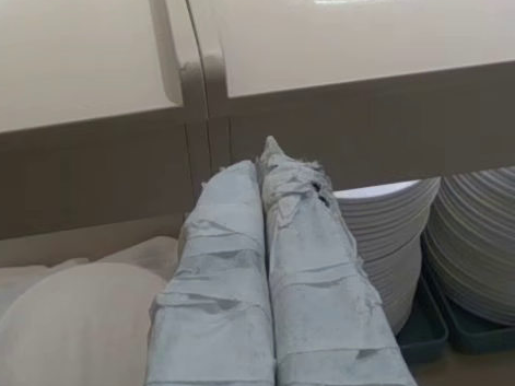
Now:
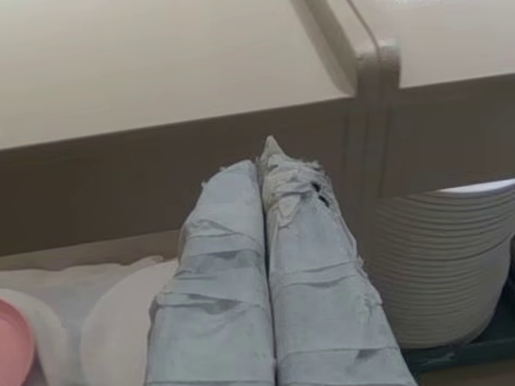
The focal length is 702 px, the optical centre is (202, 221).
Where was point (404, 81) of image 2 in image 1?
[231, 90]
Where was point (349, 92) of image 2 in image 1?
[177, 101]
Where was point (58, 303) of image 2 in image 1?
out of view
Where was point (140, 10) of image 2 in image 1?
[6, 17]
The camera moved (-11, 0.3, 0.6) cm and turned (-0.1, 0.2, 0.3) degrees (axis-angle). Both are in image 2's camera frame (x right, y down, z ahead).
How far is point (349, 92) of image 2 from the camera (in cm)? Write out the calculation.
Match in image 1: (177, 101)
Lens distortion: small
Without the rotation = (177, 101) rotated by (0.1, -0.2, -0.3) degrees = (174, 100)
Disparity in x = 174 - 349 = -175 px
Pixels from centre = 174 - 202 = -28 px
Depth = (focal length * move right - pixels from centre * move ahead) / disparity = (702 * (-11) - (-28) * 0.6) / (-175) = (-7722 - (-16.8)) / (-175) = -7705.2 / (-175) = 44.0 cm
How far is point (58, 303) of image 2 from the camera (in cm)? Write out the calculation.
Match in image 1: out of view, so can't triangulate
Depth by eye ≈ 88.4 cm
